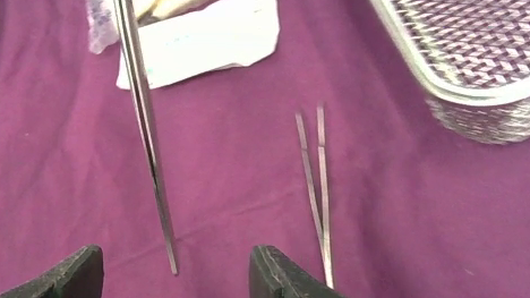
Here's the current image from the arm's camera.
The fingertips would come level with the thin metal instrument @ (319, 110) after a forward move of 122mm.
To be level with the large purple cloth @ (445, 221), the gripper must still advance 42mm.
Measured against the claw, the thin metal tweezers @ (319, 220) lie right.
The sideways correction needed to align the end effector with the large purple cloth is 126mm right.
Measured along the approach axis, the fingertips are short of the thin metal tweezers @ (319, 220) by 63mm.
